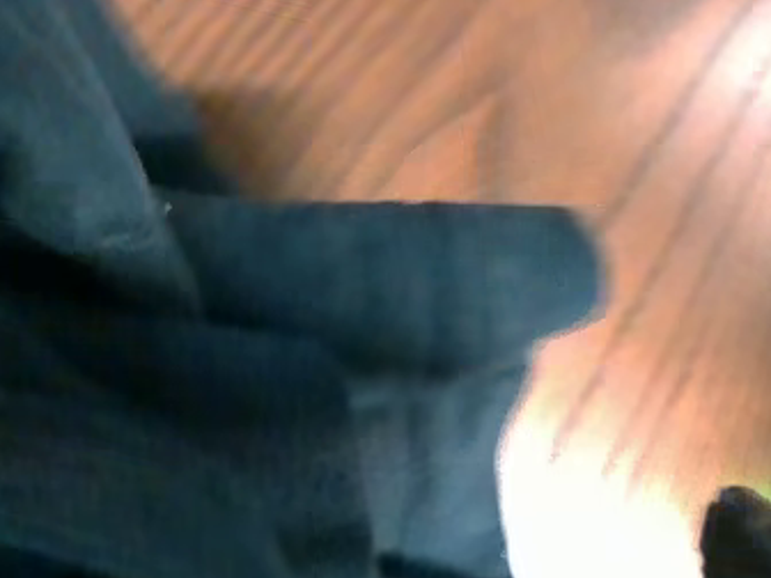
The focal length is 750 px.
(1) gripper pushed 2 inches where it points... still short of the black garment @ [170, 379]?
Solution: nope
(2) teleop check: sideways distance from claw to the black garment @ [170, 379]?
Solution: left by 1.9 inches
